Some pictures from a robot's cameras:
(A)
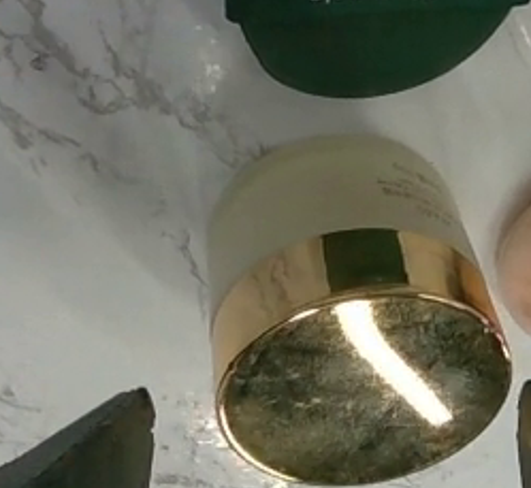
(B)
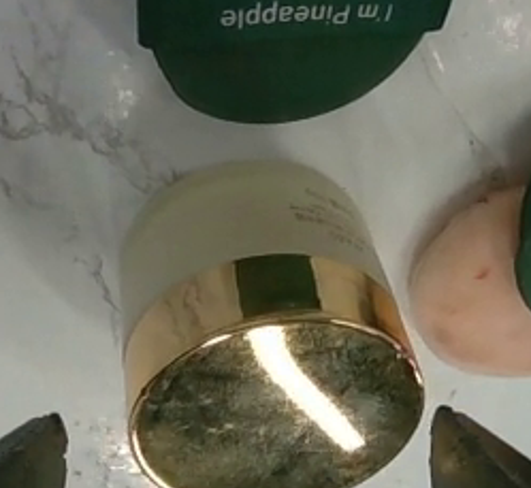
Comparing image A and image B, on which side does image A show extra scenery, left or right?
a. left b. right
a. left
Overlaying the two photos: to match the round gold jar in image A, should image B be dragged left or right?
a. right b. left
a. right
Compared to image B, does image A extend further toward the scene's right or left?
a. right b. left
b. left
